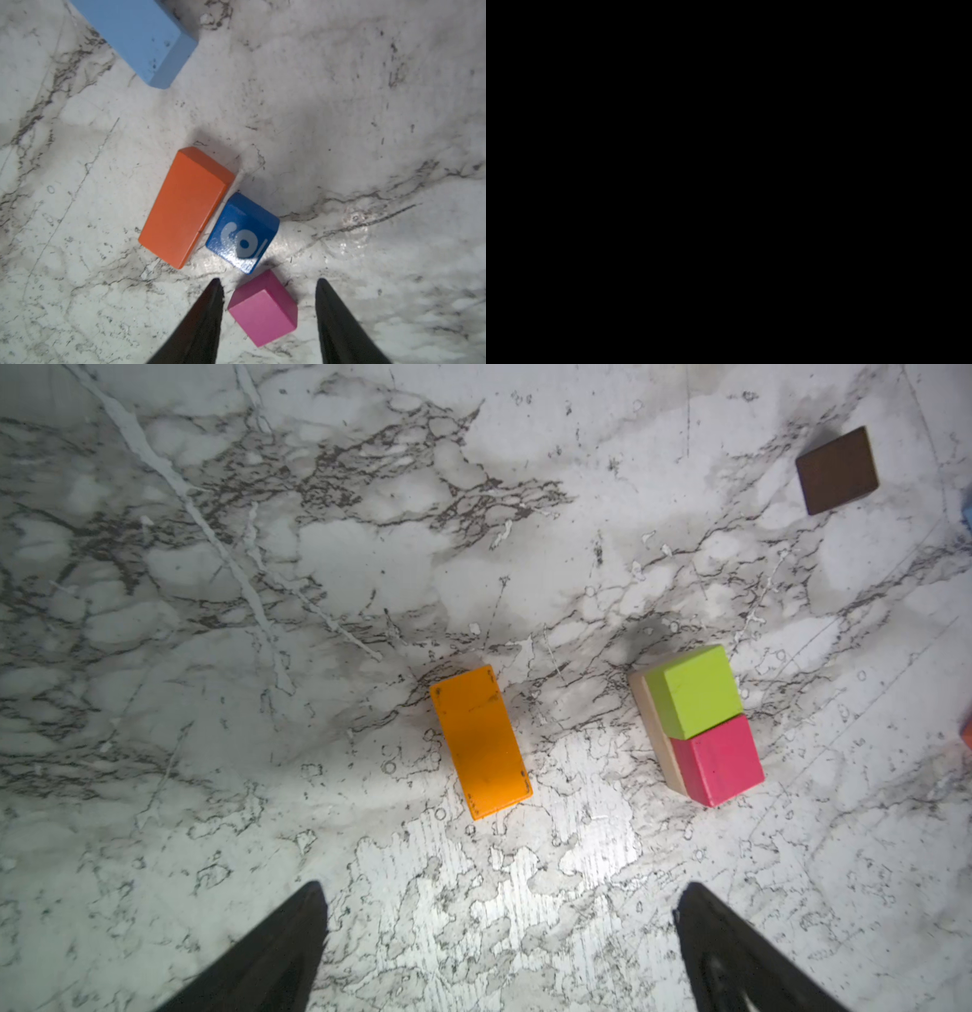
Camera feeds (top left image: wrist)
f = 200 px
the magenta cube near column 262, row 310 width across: 33 mm
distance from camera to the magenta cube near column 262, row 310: 115 mm
